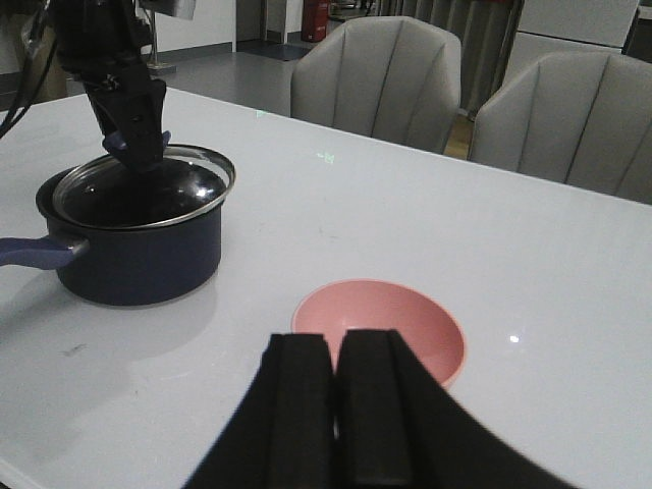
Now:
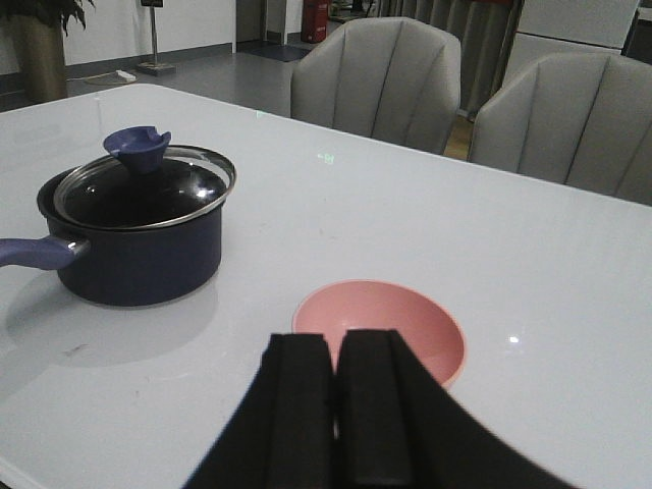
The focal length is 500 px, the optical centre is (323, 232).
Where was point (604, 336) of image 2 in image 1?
[605, 336]
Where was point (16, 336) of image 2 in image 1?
[15, 336]
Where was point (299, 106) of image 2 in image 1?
[299, 105]
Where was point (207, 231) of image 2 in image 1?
[206, 231]
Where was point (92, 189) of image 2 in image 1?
[91, 189]
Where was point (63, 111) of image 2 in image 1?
[63, 111]
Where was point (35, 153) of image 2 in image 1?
[34, 152]
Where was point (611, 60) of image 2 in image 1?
[612, 59]
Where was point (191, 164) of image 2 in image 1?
[190, 163]
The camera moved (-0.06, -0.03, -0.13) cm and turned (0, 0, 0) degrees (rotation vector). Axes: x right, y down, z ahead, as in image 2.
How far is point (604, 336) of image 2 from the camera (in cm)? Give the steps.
Same point in image 1: (605, 336)
Lens distortion: small
Corrected for the turn = (605, 336) rotated by (0, 0, 0) degrees = (605, 336)
Disparity in x = 605 − 604 = 1 px, too small to triangulate
Estimated depth ≈ 50.8 cm
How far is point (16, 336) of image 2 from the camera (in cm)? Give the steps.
Same point in image 1: (15, 336)
Lens distortion: small
Corrected for the turn = (15, 336) rotated by (0, 0, 0) degrees = (15, 336)
Disparity in x = 15 − 16 = -1 px, too small to triangulate
Estimated depth ≈ 42.7 cm
